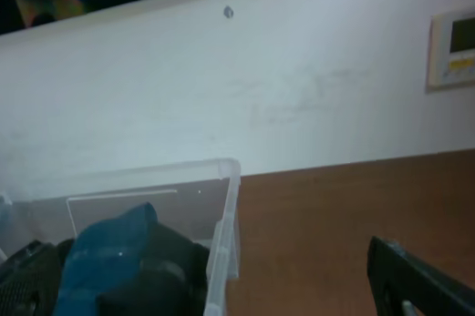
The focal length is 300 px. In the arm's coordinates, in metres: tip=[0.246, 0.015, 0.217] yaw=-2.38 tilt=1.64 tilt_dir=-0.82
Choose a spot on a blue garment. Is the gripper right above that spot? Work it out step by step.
Blue garment: at (108, 253)
Spot straight below the gripper: below the picture
Offset right in the picture ≈ -0.147 m
Offset up in the picture ≈ 0.217 m
Picture right, in the arm's axes = (cos(yaw), sin(yaw)) = (cos(-2.38), sin(-2.38)) = (-0.724, -0.690)
Picture up, in the arm's axes = (-sin(yaw), cos(yaw)) = (0.690, -0.724)
Move = offset right * picture right + offset up * picture up = -0.147 * (-0.724, -0.690) + 0.217 * (0.690, -0.724) = (0.256, -0.056) m
New position = tip + move = (0.246, 0.015) + (0.256, -0.056) = (0.502, -0.041) m
Length of the move = sqrt(0.256^2 + (-0.056)^2) = 0.262 m
Lined up (within 0.02 m)? 0.262 >= 0.02, so no
